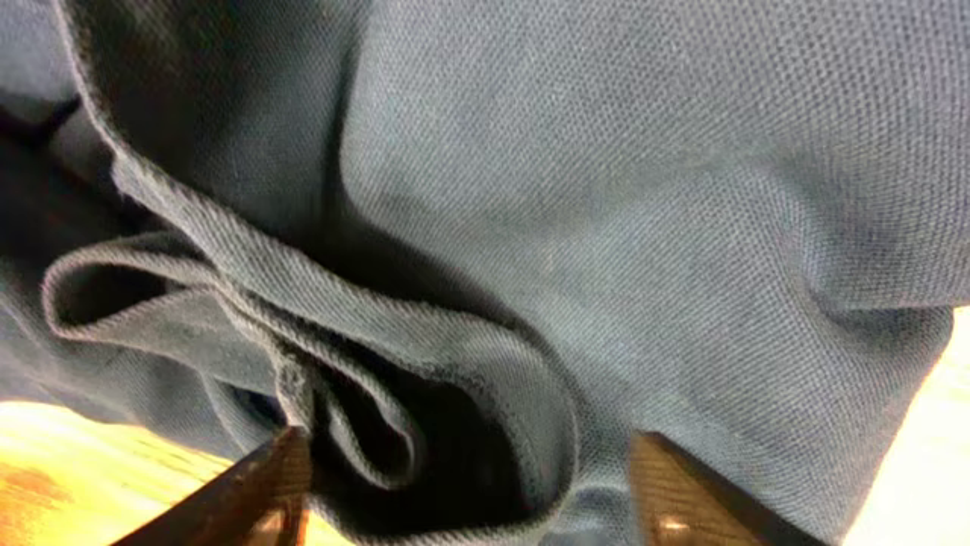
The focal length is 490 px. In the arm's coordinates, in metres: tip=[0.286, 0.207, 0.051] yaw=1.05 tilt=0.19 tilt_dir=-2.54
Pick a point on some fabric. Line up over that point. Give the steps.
Fabric: pixel (510, 229)
Where the gripper would land: (499, 378)
Gap right in the image ≈ 0.002 m
Gap up in the image ≈ 0.037 m
Image right, in the arm's axes = (cos(yaw), sin(yaw)) = (cos(1.05), sin(1.05)) = (0.498, 0.867)
Image up, in the arm's axes = (-sin(yaw), cos(yaw)) = (-0.867, 0.498)
Move = gap right × image right + gap up × image up = 0.002 × (0.498, 0.867) + 0.037 × (-0.867, 0.498) = (-0.031, 0.020) m
Target = tip + move = (0.286, 0.207) + (-0.031, 0.020) = (0.255, 0.227) m
Distance to move = √((-0.031)² + 0.020²) = 0.037 m
Lined up already (within 0.02 m)? 0.037 ≥ 0.02, so no
